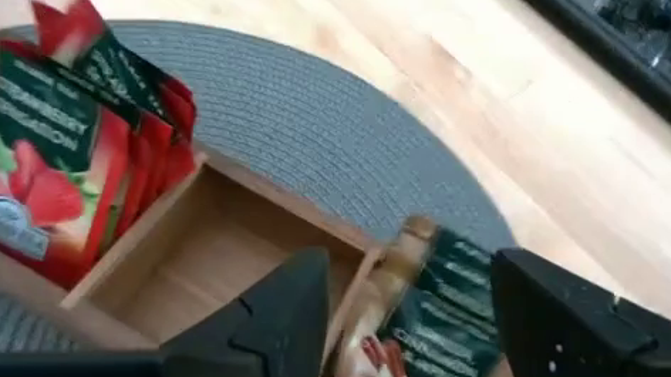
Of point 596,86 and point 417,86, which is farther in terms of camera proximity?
point 596,86

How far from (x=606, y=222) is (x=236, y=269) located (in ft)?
0.737

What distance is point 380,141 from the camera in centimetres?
26.8

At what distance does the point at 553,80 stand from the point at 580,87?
0.024 metres

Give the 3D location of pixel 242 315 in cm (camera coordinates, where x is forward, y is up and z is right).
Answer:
(7.0, -1.9, -1.4)

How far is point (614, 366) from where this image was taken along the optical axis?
0.059m

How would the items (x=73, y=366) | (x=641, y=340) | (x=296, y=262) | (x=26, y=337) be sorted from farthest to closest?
(x=26, y=337), (x=296, y=262), (x=641, y=340), (x=73, y=366)

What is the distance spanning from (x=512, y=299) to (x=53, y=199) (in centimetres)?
15.1

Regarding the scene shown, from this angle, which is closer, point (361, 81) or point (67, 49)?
point (67, 49)

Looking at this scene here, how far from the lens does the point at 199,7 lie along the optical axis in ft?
0.955

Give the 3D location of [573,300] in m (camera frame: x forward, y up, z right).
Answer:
(0.071, -0.018, 0.038)

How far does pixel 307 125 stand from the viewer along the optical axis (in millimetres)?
262

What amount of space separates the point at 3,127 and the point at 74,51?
3.4 centimetres

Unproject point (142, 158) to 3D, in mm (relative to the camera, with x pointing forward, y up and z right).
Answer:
(166, 11, -67)

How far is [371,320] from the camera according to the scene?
6.16 inches

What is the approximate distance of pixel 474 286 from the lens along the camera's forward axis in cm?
15.6

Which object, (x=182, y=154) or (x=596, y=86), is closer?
(x=182, y=154)

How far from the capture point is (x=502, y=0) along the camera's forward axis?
1.227 feet

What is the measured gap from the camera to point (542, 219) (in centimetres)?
26.6

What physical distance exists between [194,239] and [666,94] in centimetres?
35.8

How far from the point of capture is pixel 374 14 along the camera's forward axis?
1.072 feet

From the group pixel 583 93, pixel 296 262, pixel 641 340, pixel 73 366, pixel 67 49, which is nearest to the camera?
pixel 73 366

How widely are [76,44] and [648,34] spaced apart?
1637 mm
